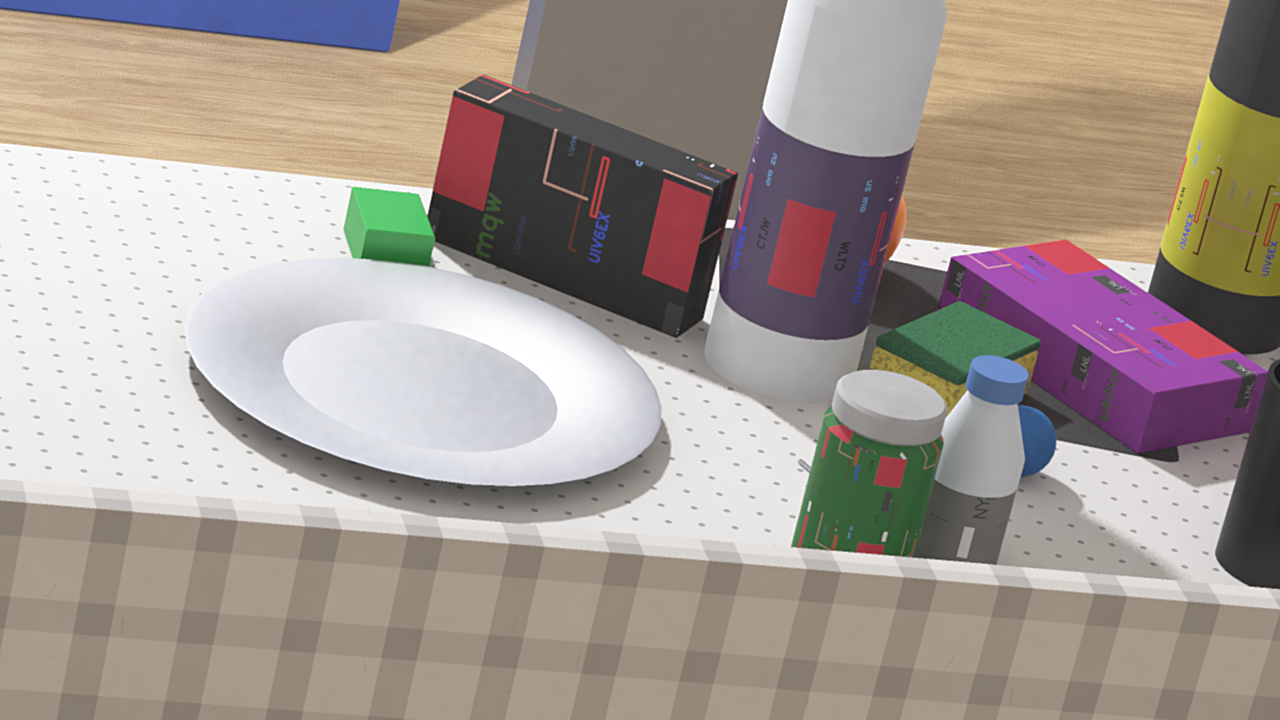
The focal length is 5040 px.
Input: What's the distance to the box near 1111,346 from the camera position? Reply in plain English.
Output: Depth: 2.92 metres.
Input: What's the distance to the surface at 583,261 from the camera position? Reply in plain English.
Output: Depth: 2.91 metres.
Input: What's the distance to the block near 388,226 from the camera position? Reply in plain English.
Output: Depth: 2.89 metres.
Input: What's the distance to the plate near 423,371 from the camera position? Reply in plain English.
Output: Depth: 2.78 metres.
Input: What's the distance to the surface at 922,233 from the camera position? Reply in plain English.
Output: Depth: 4.95 metres.
Input: What's the distance to the surface at 498,550 from the camera position? Reply in plain English.
Output: Depth: 2.31 metres.
